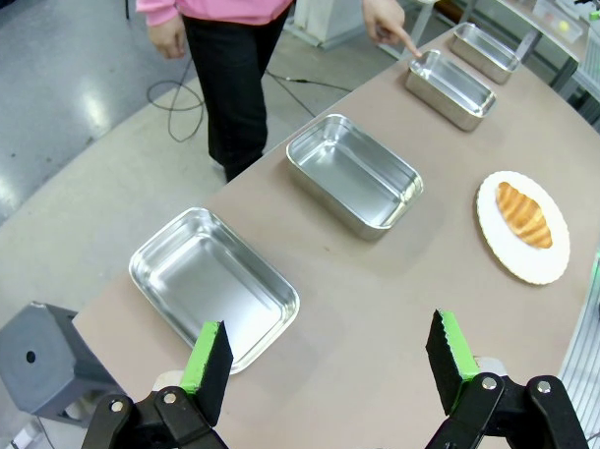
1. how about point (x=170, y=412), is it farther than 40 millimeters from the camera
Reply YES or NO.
YES.
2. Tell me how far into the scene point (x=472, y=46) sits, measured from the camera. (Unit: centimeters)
It's 72.3 centimeters away.
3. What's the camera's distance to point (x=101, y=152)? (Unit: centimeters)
About 155.9 centimeters.
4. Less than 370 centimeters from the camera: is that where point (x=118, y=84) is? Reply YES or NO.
YES.
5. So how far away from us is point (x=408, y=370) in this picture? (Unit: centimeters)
It's 42.2 centimeters away.
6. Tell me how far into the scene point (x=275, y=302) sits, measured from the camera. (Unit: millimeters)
Around 434 millimeters.
